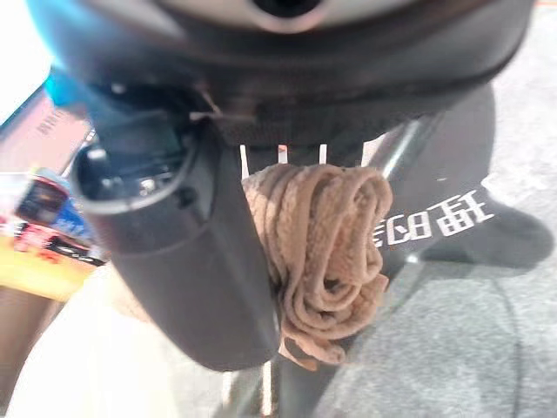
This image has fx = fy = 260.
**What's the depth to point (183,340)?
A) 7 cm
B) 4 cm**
A

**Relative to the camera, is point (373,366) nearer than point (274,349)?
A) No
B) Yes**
A

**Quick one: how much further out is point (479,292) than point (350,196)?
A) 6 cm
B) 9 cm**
A

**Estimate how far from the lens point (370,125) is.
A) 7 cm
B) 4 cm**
A

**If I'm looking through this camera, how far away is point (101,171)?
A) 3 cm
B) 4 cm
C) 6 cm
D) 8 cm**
C

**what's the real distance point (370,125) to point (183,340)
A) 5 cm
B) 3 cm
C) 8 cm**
C

